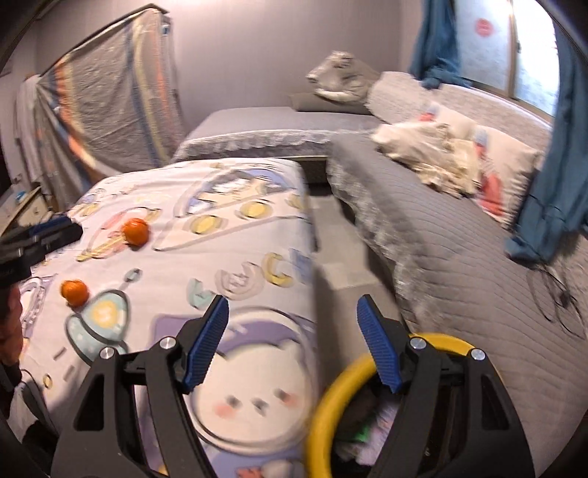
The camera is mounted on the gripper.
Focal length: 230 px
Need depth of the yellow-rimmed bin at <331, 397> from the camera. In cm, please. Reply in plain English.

The depth at the yellow-rimmed bin at <331, 397> is 19 centimetres.

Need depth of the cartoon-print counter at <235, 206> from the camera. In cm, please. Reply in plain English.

The depth at the cartoon-print counter at <235, 206> is 39 centimetres.

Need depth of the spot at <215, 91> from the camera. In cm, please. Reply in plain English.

The depth at the spot at <215, 91> is 172 centimetres.

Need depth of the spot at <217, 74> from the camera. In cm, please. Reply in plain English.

The depth at the spot at <217, 74> is 160 centimetres.

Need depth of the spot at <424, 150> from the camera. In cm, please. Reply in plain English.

The depth at the spot at <424, 150> is 77 centimetres.

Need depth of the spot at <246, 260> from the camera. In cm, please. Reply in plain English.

The depth at the spot at <246, 260> is 30 centimetres.

